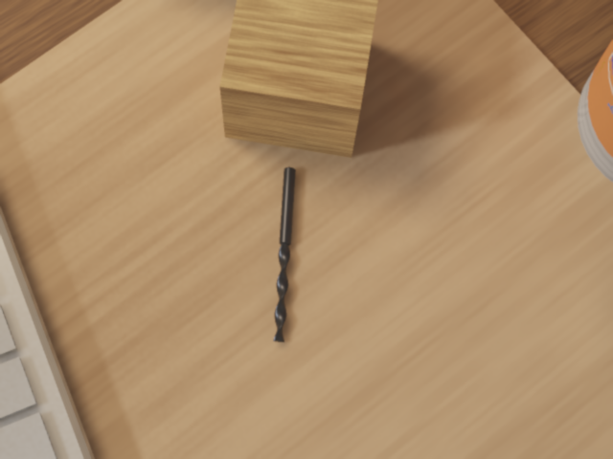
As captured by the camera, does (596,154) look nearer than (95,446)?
No

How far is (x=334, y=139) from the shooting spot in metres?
0.41

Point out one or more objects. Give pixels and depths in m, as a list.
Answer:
- cube [297, 73]: 0.380 m

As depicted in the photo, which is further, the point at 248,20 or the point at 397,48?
the point at 397,48

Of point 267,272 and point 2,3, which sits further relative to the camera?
point 2,3

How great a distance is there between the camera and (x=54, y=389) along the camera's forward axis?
1.248ft

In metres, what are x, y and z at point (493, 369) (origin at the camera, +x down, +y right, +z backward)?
(0.047, 0.062, -0.400)

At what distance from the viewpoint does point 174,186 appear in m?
0.41

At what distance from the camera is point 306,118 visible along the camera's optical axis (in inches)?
15.41

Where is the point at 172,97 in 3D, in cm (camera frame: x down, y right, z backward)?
(-4.7, -4.7, -42.5)

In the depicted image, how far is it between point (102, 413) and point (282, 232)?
8.4 cm

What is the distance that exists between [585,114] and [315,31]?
0.332ft

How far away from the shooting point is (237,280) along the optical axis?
0.41 meters

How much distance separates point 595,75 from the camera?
40.7 centimetres

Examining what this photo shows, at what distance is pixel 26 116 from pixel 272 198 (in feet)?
0.30

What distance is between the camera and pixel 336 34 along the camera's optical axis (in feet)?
1.26

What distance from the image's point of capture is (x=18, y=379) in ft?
1.24

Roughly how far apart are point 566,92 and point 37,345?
0.20 meters
